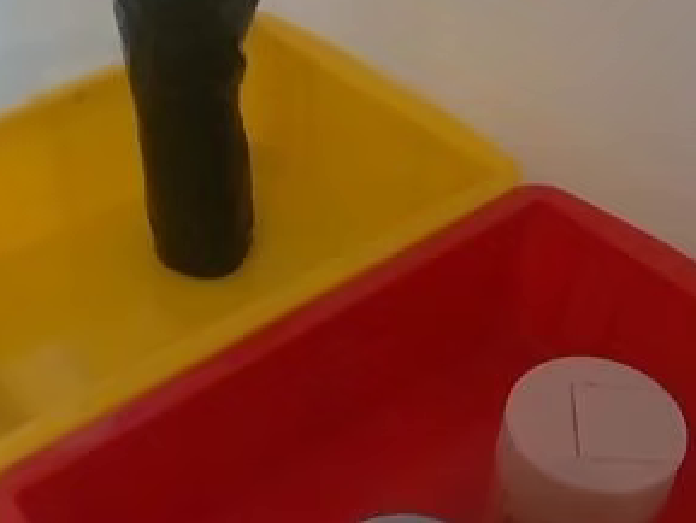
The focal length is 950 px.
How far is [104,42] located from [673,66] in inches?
13.40

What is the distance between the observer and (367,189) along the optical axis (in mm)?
447

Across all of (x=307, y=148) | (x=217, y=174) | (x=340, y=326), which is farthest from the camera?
(x=307, y=148)

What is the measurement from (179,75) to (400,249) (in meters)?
0.106

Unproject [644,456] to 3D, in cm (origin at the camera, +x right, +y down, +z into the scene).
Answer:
(8.0, 5.4, 26.5)

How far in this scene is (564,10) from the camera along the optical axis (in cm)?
43.7

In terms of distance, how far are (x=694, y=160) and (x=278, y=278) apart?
0.181m

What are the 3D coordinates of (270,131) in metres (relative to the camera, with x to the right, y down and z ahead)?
(-0.040, -0.065, 0.490)

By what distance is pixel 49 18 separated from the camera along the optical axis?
0.615m

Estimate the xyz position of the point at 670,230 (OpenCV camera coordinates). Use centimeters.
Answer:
(14.0, -1.2, 43.6)

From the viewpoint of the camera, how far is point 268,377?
1.031ft

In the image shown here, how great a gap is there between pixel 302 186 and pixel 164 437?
20.8cm

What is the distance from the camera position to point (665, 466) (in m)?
0.263

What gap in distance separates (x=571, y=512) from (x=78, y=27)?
46.8 centimetres

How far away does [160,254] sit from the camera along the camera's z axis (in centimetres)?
43.3

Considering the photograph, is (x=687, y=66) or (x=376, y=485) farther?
(x=687, y=66)

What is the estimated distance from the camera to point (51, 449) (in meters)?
0.273

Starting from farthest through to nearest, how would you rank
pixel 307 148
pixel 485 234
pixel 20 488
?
pixel 307 148 > pixel 485 234 > pixel 20 488

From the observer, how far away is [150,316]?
1.343 ft

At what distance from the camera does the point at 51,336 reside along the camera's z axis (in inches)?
15.68

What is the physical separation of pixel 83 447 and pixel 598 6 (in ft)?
0.931

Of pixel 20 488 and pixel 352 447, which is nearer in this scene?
pixel 20 488

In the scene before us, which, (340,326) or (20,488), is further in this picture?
(340,326)
